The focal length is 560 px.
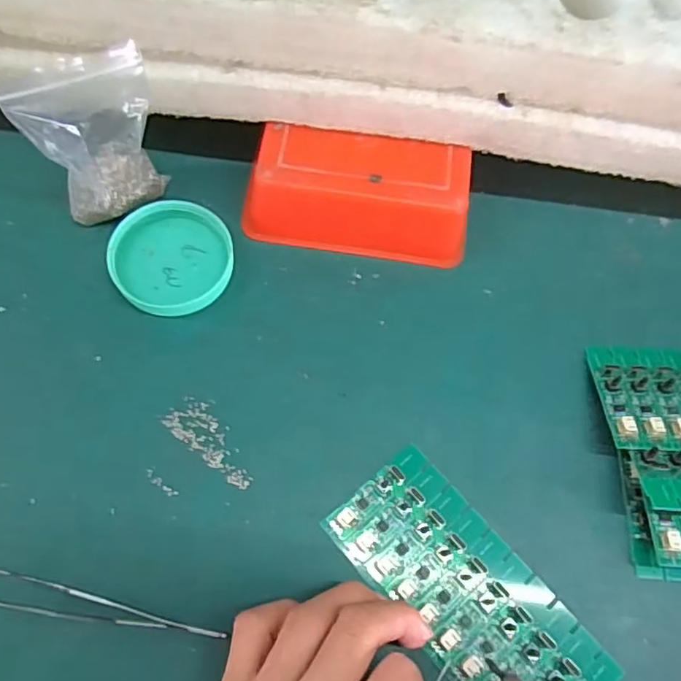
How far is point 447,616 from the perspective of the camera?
25.4cm

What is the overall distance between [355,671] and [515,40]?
0.271 m

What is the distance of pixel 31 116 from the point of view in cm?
27.3

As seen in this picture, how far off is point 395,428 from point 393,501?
1.49 inches

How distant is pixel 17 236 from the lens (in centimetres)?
31.9

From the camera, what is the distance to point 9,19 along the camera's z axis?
10.82 inches

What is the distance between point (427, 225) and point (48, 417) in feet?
0.725

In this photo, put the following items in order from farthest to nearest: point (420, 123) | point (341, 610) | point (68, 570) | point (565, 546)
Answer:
1. point (420, 123)
2. point (565, 546)
3. point (68, 570)
4. point (341, 610)

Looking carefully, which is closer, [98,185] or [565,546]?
[565,546]

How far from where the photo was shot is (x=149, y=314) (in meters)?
0.302

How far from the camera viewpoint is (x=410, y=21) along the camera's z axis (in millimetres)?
258

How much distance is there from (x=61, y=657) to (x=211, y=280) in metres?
0.202

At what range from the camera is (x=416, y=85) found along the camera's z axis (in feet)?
0.948

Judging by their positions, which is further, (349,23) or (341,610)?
(349,23)

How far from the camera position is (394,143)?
12.40 inches

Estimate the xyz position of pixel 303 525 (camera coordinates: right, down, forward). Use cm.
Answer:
(-1.8, 9.0, 26.4)

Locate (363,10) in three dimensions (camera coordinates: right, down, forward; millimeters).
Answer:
(10, -144, 258)

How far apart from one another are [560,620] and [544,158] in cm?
23.8

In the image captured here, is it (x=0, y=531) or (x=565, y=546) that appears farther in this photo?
(x=565, y=546)

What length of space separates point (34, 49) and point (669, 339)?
0.375m

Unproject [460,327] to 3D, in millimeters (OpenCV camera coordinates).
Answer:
(67, -7, 320)

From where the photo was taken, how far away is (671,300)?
0.337m

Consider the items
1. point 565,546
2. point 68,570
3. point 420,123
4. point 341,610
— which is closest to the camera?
point 341,610
